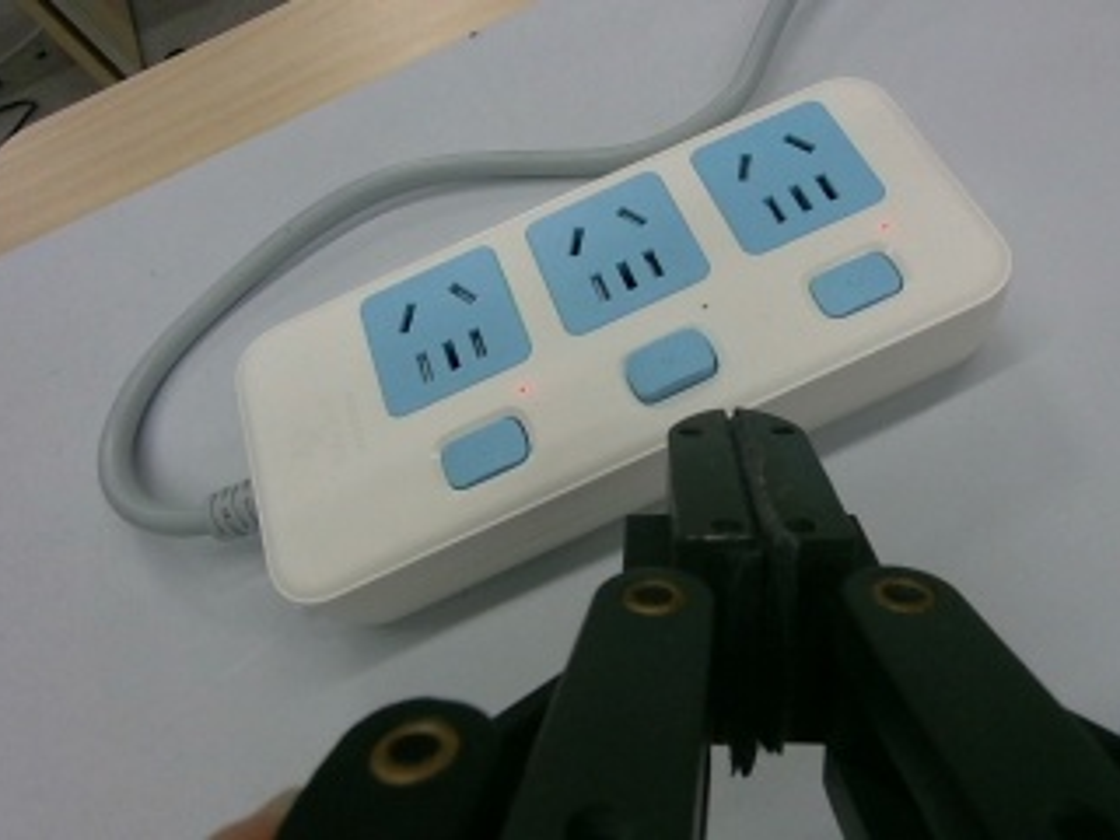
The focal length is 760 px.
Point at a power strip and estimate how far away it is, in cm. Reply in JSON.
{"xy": [768, 271], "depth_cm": 16.2}
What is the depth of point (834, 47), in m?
0.225
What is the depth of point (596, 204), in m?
0.176
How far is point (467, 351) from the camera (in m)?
0.165
